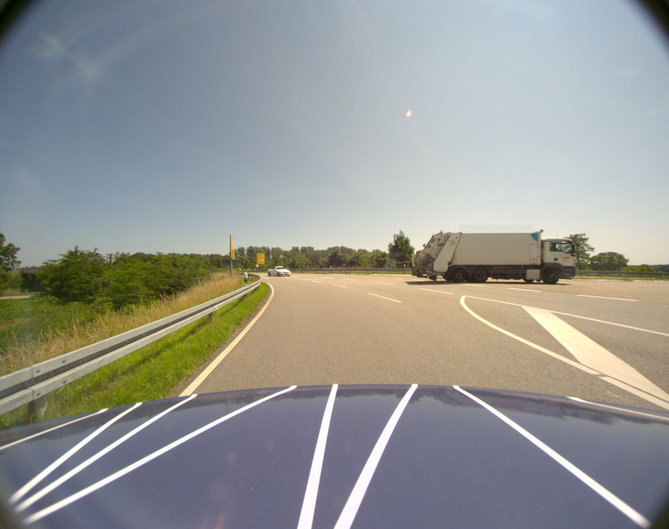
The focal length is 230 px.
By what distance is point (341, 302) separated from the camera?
34.0ft

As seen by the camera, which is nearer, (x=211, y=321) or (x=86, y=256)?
(x=211, y=321)

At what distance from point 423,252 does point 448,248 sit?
5.31ft

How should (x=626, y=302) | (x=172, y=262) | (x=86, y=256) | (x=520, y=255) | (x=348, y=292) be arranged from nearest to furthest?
(x=626, y=302)
(x=348, y=292)
(x=520, y=255)
(x=172, y=262)
(x=86, y=256)

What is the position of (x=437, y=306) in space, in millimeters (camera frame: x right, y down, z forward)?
(3642, 1420, 8375)

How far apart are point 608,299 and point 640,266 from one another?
40.6m

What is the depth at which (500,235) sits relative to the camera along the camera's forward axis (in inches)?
609

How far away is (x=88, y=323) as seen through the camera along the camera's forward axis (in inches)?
326

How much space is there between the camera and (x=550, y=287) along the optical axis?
13384 mm

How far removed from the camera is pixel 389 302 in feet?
32.0

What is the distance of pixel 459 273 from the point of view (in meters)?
16.2

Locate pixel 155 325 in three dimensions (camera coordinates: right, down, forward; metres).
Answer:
(-5.22, 1.70, 6.81)

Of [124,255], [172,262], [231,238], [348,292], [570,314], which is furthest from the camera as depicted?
[124,255]

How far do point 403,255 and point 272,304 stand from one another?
101 ft

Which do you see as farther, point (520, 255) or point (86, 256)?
point (86, 256)

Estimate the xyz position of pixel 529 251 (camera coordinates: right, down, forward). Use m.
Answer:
(12.47, -1.00, 15.13)

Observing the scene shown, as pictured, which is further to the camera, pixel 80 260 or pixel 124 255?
pixel 80 260

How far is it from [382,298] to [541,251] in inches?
472

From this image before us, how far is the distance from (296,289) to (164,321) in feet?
32.0

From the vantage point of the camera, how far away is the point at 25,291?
233 ft

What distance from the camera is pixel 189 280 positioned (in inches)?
788

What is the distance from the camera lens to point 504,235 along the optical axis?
15.4 m

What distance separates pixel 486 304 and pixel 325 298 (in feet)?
22.2
